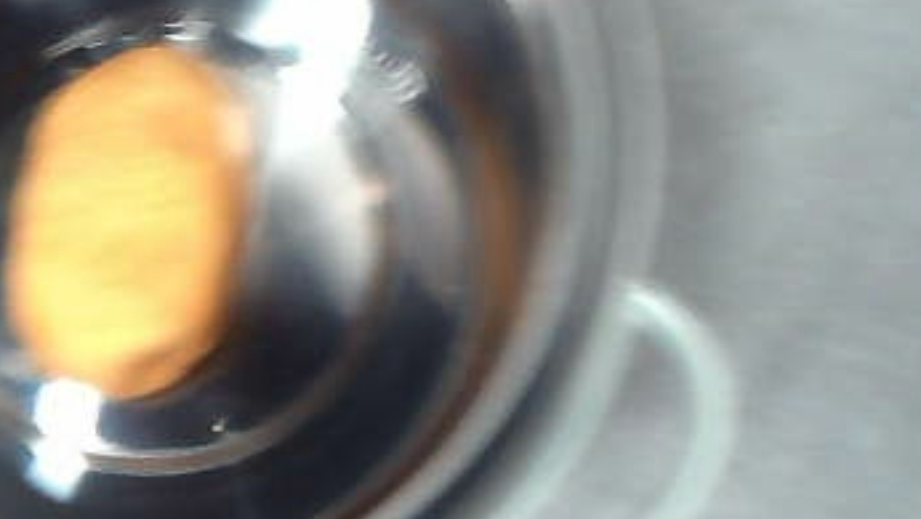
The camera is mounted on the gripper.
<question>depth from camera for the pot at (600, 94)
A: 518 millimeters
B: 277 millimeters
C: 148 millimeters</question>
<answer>B</answer>
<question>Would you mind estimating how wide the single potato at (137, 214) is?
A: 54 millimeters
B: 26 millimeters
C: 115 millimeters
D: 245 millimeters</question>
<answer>A</answer>
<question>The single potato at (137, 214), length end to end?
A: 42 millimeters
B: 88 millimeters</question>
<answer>B</answer>
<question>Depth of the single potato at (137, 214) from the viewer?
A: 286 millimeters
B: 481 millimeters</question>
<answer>A</answer>
